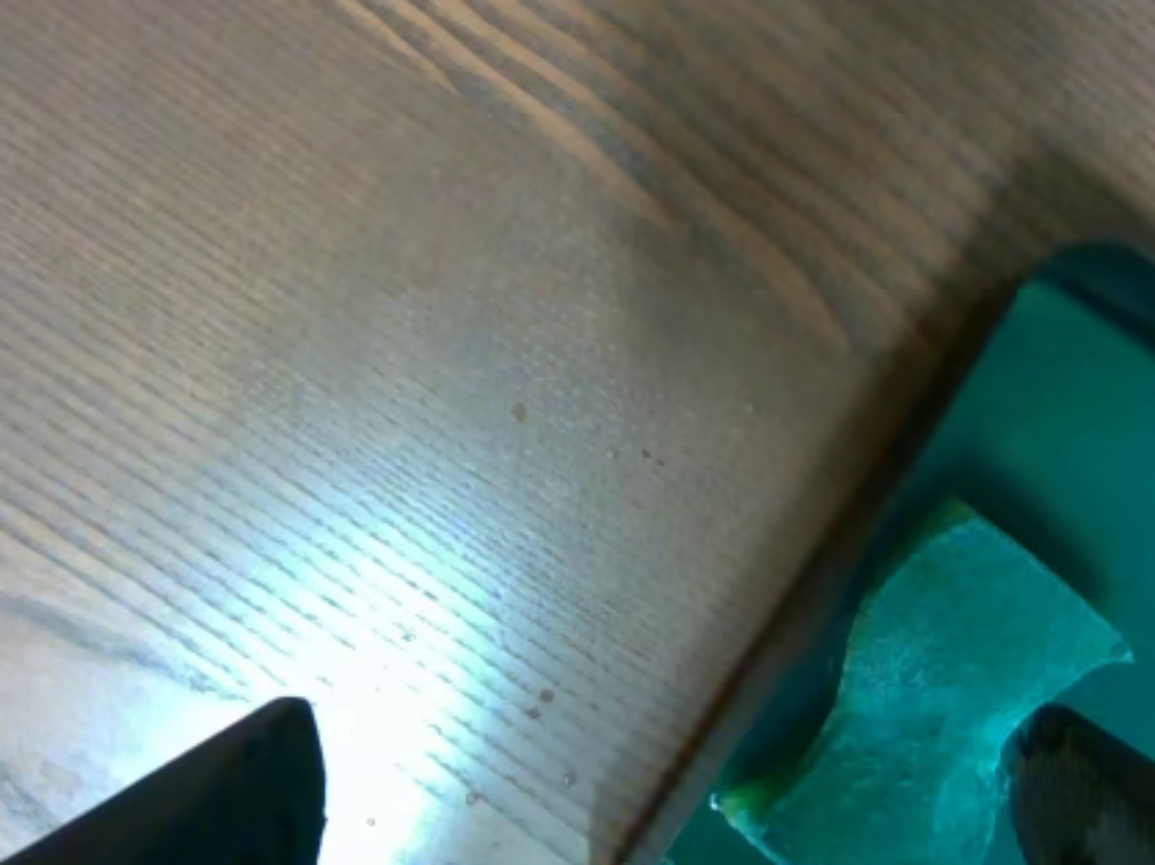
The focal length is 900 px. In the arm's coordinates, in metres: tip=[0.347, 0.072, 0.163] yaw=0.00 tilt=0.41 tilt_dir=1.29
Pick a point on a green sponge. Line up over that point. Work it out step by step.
Green sponge: pixel (979, 637)
Going straight down, the gripper lands at: (598, 509)
Gap right in the picture ≈ 0.107 m
Gap up in the picture ≈ -0.034 m
Picture right, in the arm's axes = (cos(yaw), sin(yaw)) = (cos(0.00), sin(0.00)) = (1.000, 0.000)
Picture up, in the arm's axes = (-sin(yaw), cos(yaw)) = (0.000, 1.000)
Move = gap right * picture right + gap up * picture up = 0.107 * (1.000, 0.000) + (-0.034) * (0.000, 1.000) = (0.107, -0.034) m
Goal = tip + move = (0.347, 0.072) + (0.107, -0.034) = (0.454, 0.038) m
Distance to move = sqrt(0.107^2 + (-0.034)^2) = 0.112 m
Lined up before the move (within 0.02 m)? 0.112 >= 0.02, so no
